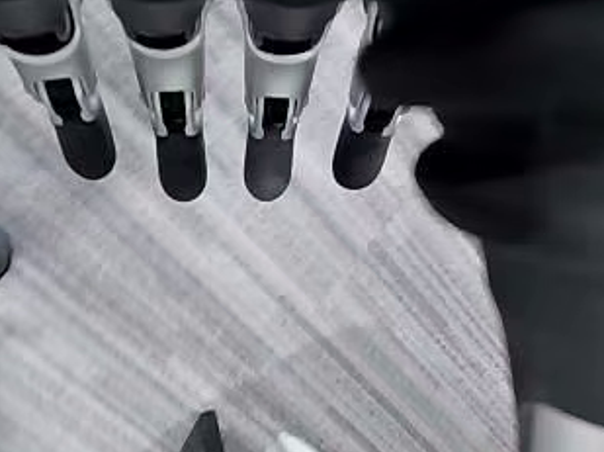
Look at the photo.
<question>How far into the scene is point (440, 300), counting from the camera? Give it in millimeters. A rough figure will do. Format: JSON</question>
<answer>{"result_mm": 714}</answer>
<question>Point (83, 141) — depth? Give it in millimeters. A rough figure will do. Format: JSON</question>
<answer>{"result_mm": 155}</answer>
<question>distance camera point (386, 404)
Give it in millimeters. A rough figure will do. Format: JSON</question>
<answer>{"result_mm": 689}</answer>
